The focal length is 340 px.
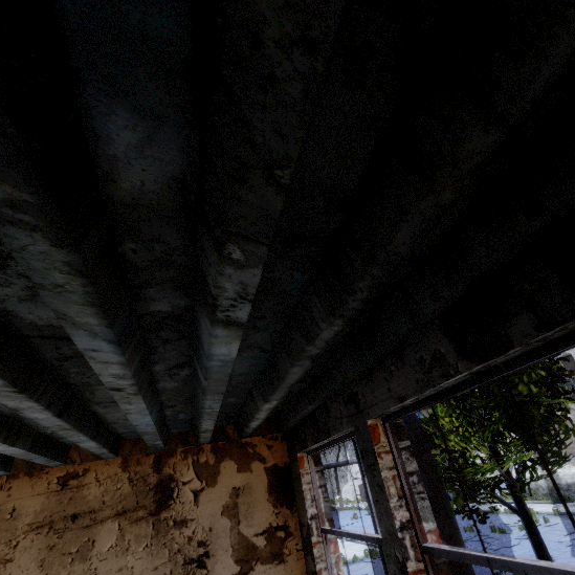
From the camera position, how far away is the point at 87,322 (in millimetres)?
1219

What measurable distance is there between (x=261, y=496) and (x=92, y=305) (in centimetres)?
391

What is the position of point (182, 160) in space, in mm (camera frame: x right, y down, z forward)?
(-282, -338, 921)

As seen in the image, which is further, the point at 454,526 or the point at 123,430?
the point at 454,526

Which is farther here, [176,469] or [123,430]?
[176,469]

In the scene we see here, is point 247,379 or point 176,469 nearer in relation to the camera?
point 247,379

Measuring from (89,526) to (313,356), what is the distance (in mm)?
3535

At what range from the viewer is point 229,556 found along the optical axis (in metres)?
3.69

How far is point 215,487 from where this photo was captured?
4014 millimetres

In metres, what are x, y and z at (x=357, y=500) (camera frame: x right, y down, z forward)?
(9.79, 29.87, 45.55)

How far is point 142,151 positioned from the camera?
0.88m

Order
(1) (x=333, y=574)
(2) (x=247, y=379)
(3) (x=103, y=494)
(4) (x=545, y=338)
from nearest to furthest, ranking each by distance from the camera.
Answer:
(4) (x=545, y=338)
(2) (x=247, y=379)
(1) (x=333, y=574)
(3) (x=103, y=494)

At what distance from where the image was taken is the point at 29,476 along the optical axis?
12.0 feet

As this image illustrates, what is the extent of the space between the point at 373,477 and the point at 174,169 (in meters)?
2.41

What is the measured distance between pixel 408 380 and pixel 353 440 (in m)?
6.21

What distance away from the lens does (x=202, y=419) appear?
2947 millimetres

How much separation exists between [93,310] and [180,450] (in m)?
3.64

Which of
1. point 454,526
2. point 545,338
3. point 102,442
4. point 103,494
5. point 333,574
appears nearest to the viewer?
point 545,338

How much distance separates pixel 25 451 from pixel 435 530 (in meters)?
3.30

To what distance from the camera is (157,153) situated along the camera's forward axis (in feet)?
2.92

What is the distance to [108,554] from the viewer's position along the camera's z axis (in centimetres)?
346

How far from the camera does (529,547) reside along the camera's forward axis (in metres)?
13.3

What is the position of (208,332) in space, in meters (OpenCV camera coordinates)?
(-0.35, 0.20, 1.48)
